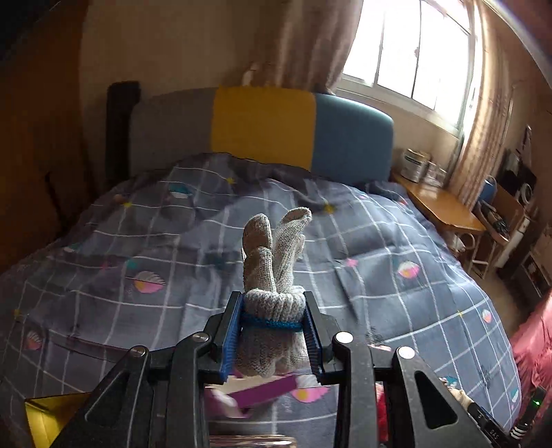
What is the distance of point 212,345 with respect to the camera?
0.073 meters

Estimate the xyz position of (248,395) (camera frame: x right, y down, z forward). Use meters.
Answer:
(-0.021, 0.142, 0.155)

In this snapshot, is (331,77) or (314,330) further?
(331,77)

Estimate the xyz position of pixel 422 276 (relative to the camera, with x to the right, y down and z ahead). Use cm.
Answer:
(38.7, 9.2, 43.5)

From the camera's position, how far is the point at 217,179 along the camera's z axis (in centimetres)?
68.3

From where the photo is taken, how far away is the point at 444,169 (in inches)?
42.49

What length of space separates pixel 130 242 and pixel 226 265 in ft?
0.848

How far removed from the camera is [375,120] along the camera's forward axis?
69.6 cm

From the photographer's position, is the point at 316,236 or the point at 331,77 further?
the point at 331,77

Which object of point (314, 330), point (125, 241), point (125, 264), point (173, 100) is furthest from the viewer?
point (173, 100)

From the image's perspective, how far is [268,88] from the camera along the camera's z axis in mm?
654

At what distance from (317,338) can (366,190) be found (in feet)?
2.780

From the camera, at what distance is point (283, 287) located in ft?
0.416

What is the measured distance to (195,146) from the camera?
70.3 cm

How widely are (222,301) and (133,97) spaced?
0.976 metres

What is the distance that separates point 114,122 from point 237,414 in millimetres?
1088

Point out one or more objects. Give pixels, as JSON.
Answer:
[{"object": "bundled grey knit glove", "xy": [273, 276]}]

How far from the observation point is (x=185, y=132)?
0.678 metres
